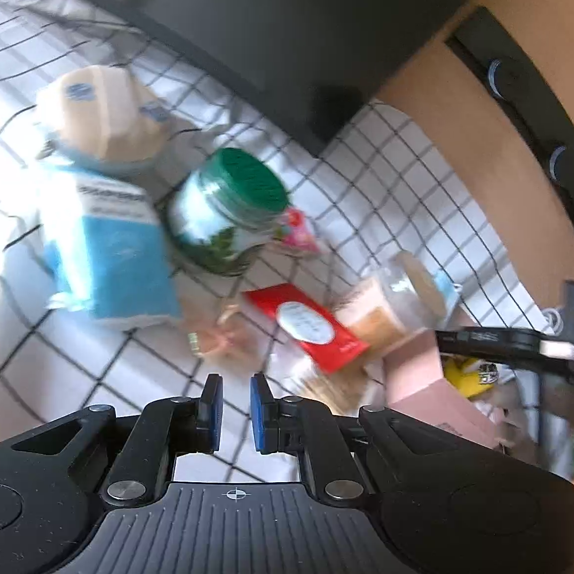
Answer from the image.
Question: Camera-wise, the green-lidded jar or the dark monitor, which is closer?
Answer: The green-lidded jar.

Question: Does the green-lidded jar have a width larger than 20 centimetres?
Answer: Nope.

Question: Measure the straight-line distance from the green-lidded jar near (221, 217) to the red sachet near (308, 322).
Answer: Approx. 11.6 centimetres.

